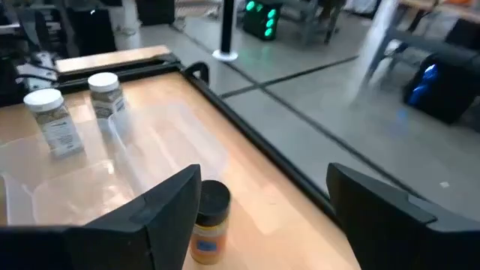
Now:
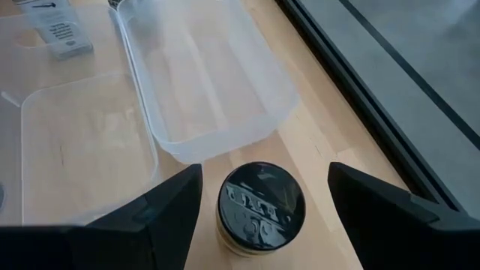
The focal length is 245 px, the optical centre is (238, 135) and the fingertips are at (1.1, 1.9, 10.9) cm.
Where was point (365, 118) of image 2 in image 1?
[278, 166]
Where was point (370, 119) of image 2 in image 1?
[281, 166]
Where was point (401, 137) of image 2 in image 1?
[302, 174]
